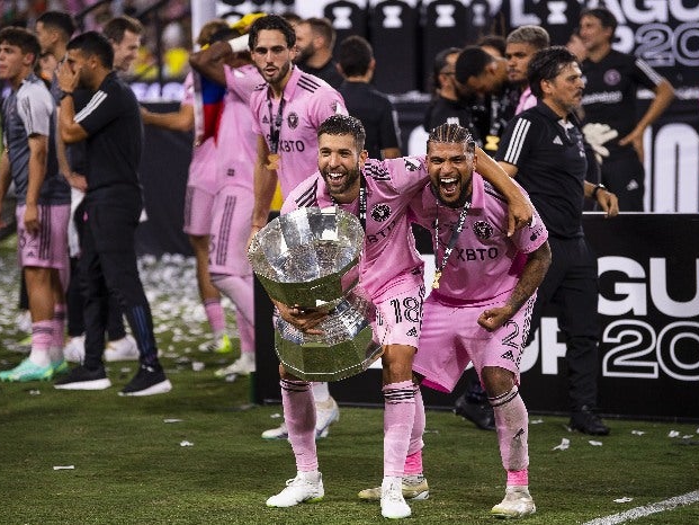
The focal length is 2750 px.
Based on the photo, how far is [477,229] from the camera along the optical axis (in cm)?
1142

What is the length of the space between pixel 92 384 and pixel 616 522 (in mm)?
7296

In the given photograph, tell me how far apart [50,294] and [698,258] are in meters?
5.55

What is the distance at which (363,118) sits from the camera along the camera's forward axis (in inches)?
713

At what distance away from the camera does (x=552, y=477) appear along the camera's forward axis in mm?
12804

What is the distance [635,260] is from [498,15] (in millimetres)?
12385

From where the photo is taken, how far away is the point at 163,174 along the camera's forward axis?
31.1 m

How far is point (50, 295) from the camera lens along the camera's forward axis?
18.9 meters

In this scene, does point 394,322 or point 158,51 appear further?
point 158,51

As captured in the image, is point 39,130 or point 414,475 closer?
point 414,475

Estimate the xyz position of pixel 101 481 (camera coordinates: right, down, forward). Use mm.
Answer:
(-1149, 1016, 12772)

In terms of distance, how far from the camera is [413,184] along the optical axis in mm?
11356

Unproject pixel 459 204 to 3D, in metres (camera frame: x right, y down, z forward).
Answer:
(0.45, -0.24, 11.19)

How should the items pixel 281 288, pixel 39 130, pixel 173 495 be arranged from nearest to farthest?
1. pixel 281 288
2. pixel 173 495
3. pixel 39 130

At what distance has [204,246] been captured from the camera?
20.4 meters

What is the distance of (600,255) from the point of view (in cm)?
1544

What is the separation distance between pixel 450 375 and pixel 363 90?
679cm

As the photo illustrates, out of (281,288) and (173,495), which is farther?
(173,495)

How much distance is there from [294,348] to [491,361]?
107cm

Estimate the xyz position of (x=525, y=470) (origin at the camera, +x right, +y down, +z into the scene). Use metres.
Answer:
(0.73, 0.86, 11.43)

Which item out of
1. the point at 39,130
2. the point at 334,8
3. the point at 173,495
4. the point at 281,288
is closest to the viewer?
the point at 281,288

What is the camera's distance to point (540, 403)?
1572 cm

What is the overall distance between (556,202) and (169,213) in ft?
57.5
